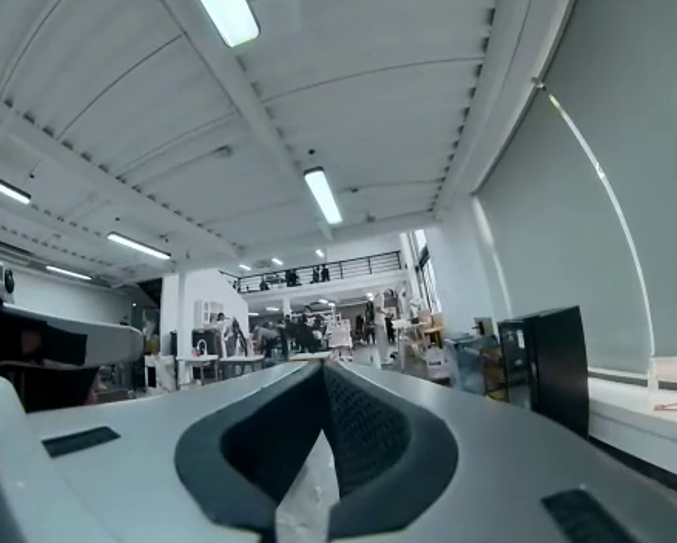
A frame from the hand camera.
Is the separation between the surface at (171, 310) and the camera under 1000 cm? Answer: Yep.
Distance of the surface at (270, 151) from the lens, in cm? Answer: 182.4 cm.
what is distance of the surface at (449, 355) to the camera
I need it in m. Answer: 2.828 m.
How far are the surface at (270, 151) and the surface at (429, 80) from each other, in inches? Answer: 57.8 in.
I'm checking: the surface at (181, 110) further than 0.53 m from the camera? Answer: Yep.
